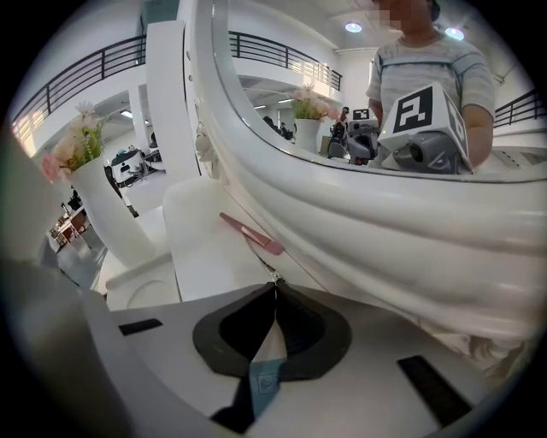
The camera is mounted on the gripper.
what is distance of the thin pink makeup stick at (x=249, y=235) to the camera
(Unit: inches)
6
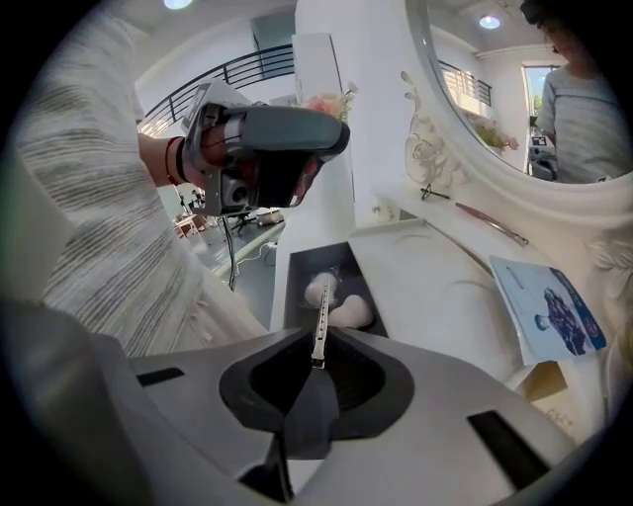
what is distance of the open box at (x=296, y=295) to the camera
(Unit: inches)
8
